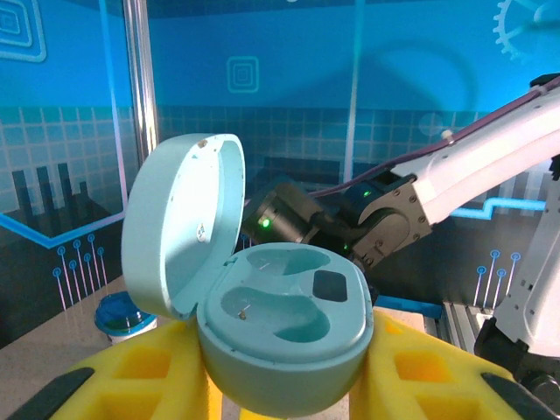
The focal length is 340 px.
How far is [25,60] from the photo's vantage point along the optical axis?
0.576 meters

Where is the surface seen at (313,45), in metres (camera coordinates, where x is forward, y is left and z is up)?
(0.685, -0.068, 0.332)

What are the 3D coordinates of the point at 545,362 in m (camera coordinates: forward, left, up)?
(0.371, -0.292, -0.168)

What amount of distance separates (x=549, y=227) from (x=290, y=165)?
0.497 meters

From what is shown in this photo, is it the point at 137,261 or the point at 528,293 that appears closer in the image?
the point at 137,261

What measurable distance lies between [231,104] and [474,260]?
621 mm

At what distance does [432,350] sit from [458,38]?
69.7cm

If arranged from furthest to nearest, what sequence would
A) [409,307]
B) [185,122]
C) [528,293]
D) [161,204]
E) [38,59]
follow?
[185,122], [409,307], [38,59], [528,293], [161,204]

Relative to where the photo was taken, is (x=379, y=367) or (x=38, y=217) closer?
(x=379, y=367)

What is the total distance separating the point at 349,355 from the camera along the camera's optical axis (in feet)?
0.210

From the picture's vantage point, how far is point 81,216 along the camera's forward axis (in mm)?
717

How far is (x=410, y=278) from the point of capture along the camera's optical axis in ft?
2.459

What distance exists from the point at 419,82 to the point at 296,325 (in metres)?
0.683

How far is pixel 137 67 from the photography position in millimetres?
788

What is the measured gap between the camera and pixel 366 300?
0.081 metres

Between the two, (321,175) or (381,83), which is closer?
(381,83)

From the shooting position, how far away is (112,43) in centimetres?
73.8

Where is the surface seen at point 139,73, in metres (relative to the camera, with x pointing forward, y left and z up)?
(0.792, 0.329, 0.318)

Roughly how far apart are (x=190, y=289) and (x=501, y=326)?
17.54 inches

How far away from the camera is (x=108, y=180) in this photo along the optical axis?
77.0cm

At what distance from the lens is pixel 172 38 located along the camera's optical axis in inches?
30.37

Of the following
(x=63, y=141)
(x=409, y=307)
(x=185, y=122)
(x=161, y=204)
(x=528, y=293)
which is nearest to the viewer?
(x=161, y=204)

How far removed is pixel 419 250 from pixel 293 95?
0.427 m
